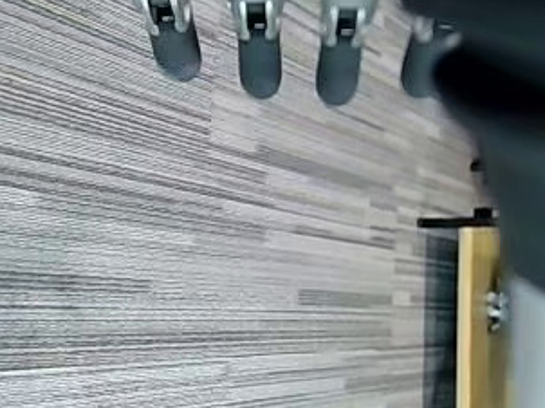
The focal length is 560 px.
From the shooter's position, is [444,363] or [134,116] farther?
[444,363]

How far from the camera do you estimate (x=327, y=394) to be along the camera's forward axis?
0.98 meters

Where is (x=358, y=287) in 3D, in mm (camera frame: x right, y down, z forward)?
(161, 158, 1044)

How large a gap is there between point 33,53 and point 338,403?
2.409 feet

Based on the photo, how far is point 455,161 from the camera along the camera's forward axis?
132.6cm

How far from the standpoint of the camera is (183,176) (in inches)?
30.90

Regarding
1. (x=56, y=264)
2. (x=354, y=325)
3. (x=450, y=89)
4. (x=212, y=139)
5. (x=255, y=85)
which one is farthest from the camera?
(x=354, y=325)

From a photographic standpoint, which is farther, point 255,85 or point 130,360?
point 130,360

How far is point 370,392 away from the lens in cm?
106.3

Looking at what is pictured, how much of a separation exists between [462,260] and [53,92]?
858 mm

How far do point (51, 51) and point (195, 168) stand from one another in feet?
0.76

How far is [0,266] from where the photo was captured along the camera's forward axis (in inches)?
24.69

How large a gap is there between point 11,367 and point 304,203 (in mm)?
482

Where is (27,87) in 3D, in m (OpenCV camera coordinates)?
(-0.265, -0.128, 0.644)

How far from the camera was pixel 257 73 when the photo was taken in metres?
0.16

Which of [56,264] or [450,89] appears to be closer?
[450,89]

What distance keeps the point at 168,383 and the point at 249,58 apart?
0.68 metres

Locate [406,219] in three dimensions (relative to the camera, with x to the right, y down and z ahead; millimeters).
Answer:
(286, 34, 1169)

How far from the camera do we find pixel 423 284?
1204 millimetres

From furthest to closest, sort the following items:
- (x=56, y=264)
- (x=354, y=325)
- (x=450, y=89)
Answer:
1. (x=354, y=325)
2. (x=56, y=264)
3. (x=450, y=89)

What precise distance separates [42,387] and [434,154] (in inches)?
36.19

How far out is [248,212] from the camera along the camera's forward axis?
0.86 m

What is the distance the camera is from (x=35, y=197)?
0.65 m
